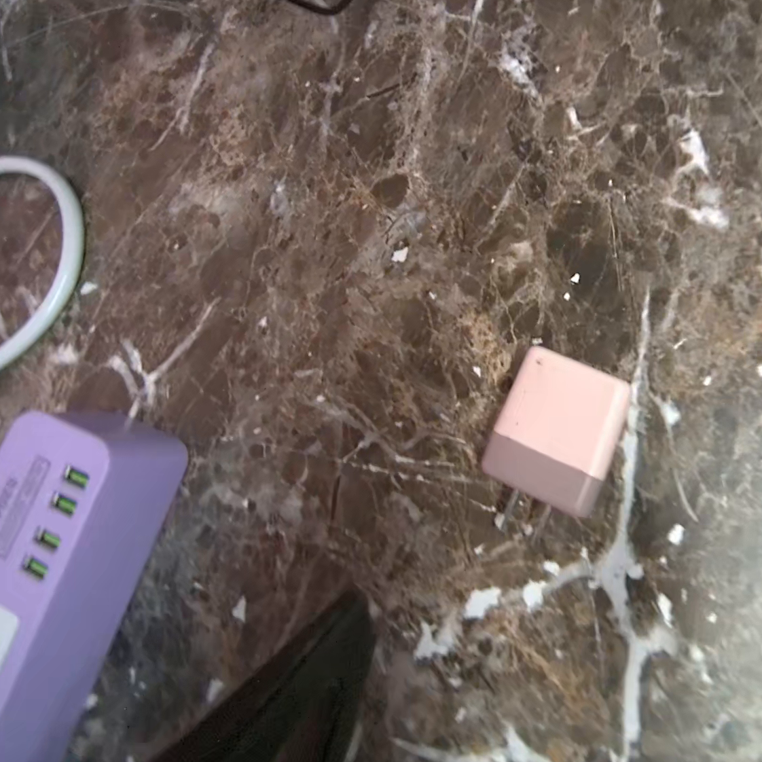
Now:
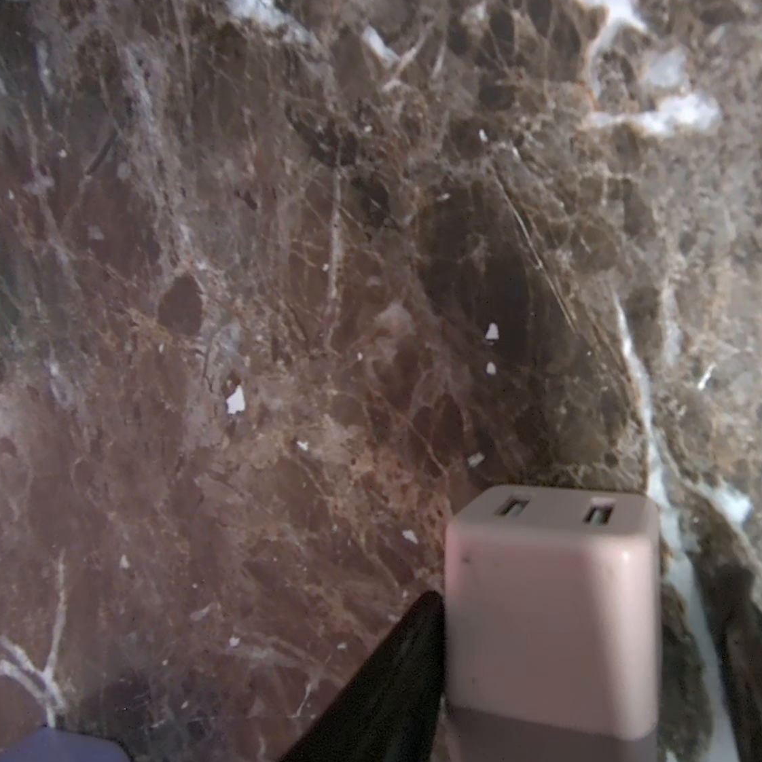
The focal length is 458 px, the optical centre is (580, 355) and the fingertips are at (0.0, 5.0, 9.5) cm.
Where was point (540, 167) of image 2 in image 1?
[633, 210]
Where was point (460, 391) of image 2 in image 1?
[544, 301]
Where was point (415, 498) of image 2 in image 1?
[490, 350]
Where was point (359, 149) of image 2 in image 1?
[541, 159]
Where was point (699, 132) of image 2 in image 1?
[716, 228]
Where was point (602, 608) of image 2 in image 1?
[602, 408]
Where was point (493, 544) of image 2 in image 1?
[555, 360]
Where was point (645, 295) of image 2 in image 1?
[663, 292]
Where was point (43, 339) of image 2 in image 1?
[281, 168]
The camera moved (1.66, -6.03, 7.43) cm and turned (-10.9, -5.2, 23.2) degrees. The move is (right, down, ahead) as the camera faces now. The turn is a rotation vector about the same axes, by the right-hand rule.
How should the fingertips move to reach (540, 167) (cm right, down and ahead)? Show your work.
In image 1: (633, 210)
Lens distortion: small
Without the rotation = (633, 210) rotated by (10.9, 5.2, -23.2) degrees = (595, 88)
Disparity in y = 88 − 167 = -79 px
Pixels from centre = 88 − 355 = -267 px
Depth = (focal length × move down − pixels from centre × move ahead) / disparity = (458 × (-6.03) − (-267) × 7.43) / (-79) = (-2761.74 − (-1983.81)) / (-79) = -777.93 / (-79) = 9.8 cm
Right of the camera ≈ -0.9 cm
Down from the camera ≈ -3.8 cm
From the fingertips = (right, down, depth) − fingertips = (-0.9, -3.8, 9.8) − (0.0, 5.0, 9.5) = (-0.9, -8.8, 0.3) cm
Is that point where the fingertips would close? no
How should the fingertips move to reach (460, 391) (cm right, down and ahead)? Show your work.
In image 1: (544, 301)
Lens distortion: small
Without the rotation = (544, 301) rotated by (10.9, 5.2, -23.2) degrees = (547, 224)
Disparity in y = 224 − 391 = -167 px
Pixels from centre = 224 − 355 = -131 px
Depth = (focal length × move down − pixels from centre × move ahead) / disparity = (458 × (-6.03) − (-131) × 7.43) / (-167) = (-2761.74 − (-973.33)) / (-167) = -1788.41 / (-167) = 10.7 cm
Right of the camera = (x − centre x) × depth / focal length = (460 − 580) × 10.7 / 458 = -2.8 cm
Down from the camera = (y − centre y) × depth / focal length = (391 − 355) × 10.7 / 458 = 0.8 cm
From the fingertips = (right, down, depth) − fingertips = (-2.8, 0.8, 10.7) − (0.0, 5.0, 9.5) = (-2.8, -4.2, 1.2) cm
Is that point where the fingertips would close? no
